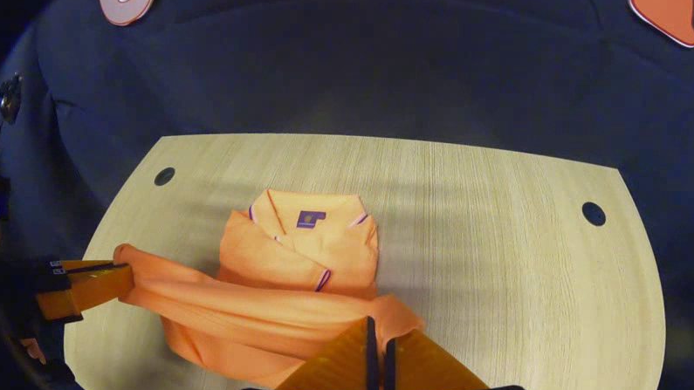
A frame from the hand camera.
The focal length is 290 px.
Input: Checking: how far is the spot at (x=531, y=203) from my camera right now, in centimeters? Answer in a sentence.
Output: The spot at (x=531, y=203) lies at roughly 38.9 centimeters from the camera.
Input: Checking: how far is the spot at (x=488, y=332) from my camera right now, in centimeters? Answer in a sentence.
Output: The spot at (x=488, y=332) lies at roughly 26.6 centimeters from the camera.
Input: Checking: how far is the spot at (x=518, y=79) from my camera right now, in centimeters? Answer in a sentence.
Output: The spot at (x=518, y=79) lies at roughly 32.1 centimeters from the camera.
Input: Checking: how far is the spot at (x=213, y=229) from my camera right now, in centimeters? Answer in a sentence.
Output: The spot at (x=213, y=229) lies at roughly 41.3 centimeters from the camera.
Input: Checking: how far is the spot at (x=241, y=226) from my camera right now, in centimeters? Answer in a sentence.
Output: The spot at (x=241, y=226) lies at roughly 40.8 centimeters from the camera.
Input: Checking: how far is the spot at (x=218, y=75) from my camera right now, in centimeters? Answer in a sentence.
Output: The spot at (x=218, y=75) lies at roughly 43.3 centimeters from the camera.
